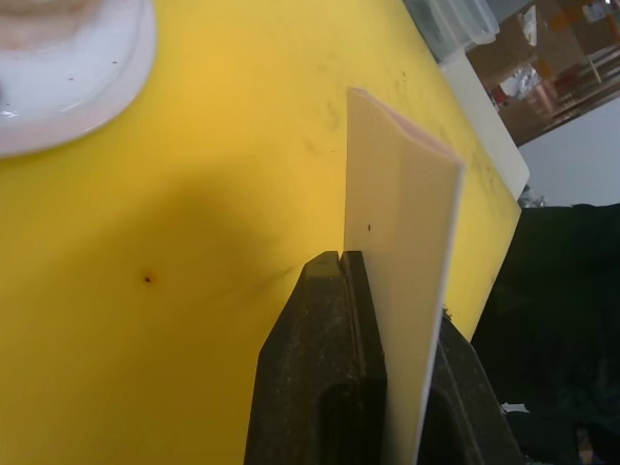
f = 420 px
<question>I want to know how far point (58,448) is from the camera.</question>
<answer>Roughly 8.0cm</answer>
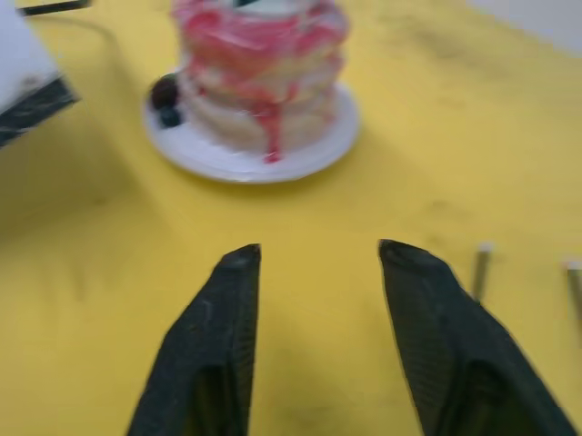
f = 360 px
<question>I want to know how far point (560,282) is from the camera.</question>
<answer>Roughly 16.3cm</answer>
